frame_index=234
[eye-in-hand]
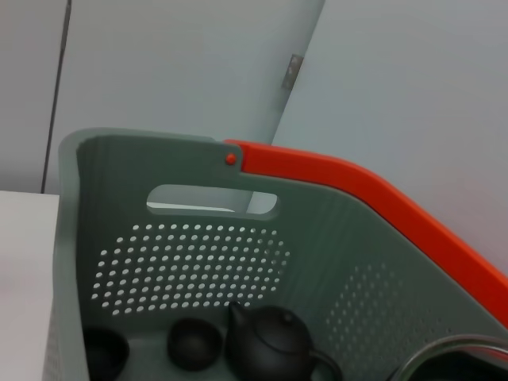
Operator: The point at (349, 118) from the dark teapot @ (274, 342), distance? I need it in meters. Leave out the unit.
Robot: 0.246
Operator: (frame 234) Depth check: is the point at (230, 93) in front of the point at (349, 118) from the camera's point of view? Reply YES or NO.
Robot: NO
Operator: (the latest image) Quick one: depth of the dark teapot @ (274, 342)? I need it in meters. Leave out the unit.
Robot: 0.393
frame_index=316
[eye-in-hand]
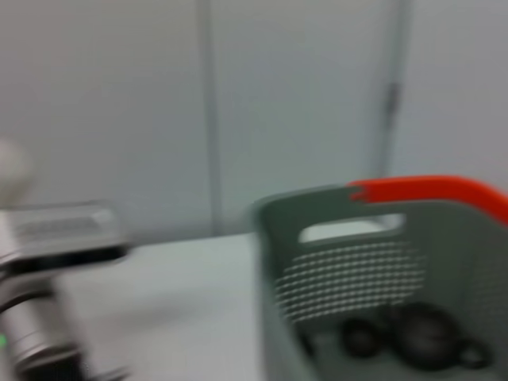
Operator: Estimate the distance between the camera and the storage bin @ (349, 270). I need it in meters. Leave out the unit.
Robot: 0.517
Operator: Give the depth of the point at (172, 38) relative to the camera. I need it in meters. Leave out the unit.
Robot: 0.583
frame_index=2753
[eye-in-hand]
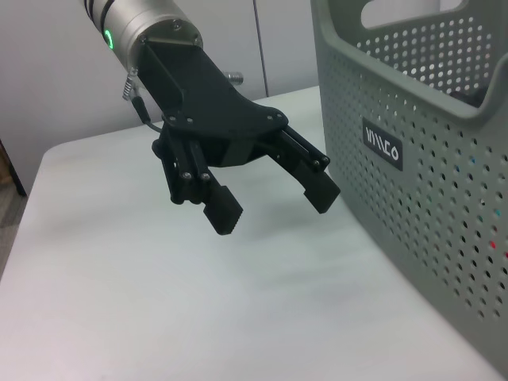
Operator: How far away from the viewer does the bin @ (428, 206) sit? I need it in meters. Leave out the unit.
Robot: 0.288
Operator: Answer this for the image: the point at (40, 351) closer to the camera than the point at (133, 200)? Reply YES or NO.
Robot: YES
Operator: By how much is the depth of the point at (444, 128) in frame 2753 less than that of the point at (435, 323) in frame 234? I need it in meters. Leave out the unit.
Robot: 0.089
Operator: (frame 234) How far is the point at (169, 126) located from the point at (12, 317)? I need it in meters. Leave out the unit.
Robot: 0.280
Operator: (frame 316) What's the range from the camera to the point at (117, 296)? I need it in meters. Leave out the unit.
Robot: 0.596
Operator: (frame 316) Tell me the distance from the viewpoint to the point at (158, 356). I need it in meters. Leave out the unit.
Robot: 0.515
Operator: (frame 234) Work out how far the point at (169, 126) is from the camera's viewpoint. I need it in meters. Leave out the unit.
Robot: 0.585
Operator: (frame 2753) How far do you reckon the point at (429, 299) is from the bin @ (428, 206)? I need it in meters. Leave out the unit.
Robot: 0.074
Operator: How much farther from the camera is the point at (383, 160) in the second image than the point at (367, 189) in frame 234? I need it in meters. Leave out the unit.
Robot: 0.358
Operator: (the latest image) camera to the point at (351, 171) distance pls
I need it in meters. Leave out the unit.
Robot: 0.396
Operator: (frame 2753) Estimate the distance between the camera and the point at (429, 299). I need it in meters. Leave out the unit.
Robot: 0.324
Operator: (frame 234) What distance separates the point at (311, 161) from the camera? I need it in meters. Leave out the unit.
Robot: 0.387
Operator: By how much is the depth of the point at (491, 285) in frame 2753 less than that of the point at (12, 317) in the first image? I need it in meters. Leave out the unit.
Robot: 0.136
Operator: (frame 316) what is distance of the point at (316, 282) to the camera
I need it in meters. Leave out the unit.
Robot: 0.509
